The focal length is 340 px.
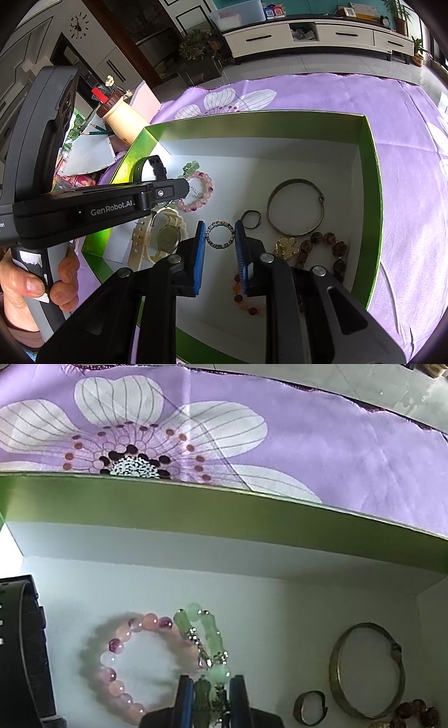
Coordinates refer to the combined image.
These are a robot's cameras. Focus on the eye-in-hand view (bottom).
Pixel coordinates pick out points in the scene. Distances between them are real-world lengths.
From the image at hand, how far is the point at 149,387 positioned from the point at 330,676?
10.41 inches

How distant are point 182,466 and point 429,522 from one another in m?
0.230

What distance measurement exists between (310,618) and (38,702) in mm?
153

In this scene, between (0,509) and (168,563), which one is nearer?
(0,509)

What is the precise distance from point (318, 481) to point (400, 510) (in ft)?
0.279

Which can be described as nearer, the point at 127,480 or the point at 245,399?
the point at 127,480

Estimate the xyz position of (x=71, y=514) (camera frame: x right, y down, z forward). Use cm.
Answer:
(-6.7, -1.6, 14.0)

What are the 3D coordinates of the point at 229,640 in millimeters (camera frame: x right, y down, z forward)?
(3, 50, 177)

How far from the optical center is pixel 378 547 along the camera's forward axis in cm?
16.9

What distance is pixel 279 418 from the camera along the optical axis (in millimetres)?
290

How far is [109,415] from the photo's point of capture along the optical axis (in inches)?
9.63

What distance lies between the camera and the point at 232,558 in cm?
18.0

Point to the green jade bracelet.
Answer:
(207, 658)

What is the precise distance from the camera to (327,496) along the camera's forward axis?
10.02 inches

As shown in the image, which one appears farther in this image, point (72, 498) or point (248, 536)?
point (248, 536)

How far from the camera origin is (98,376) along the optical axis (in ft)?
0.874

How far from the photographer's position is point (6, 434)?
0.703 feet

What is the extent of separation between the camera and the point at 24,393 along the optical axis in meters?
0.238
